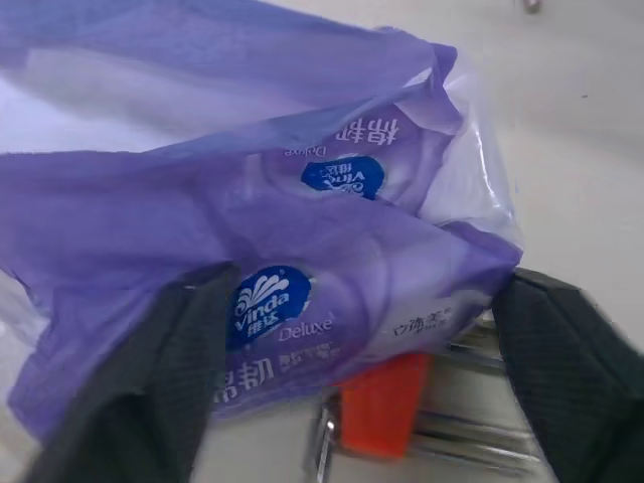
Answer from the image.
- Can you tell how far the point at 438,466 is from the camera? Measure in centimetres. Round it.
- Somewhere near 9 centimetres.
- Camera-wise, the point at 166,350 or the point at 422,201, which is closer?
- That's the point at 166,350.
- I want to know how far the point at 438,466 is from the point at 166,350. Measure in centimetres. Round it.
- roughly 7 centimetres
- Estimate the depth separation of the point at 290,148 relative to the point at 521,408. Measure in centimetres. Round it.
- It's 2 centimetres deeper.
- Which lies at a shorter distance from the camera: the point at 496,200 or the point at 344,235?
- Closer: the point at 344,235
- What's the length of the vector from the point at 344,235 to the point at 521,408? Measure in centimetres. Round it.
- Straight line: 5 centimetres.
- Checking: how far is the point at 422,201 from the point at 290,148? Measure in centimetres. Round it.
- The distance is about 4 centimetres.
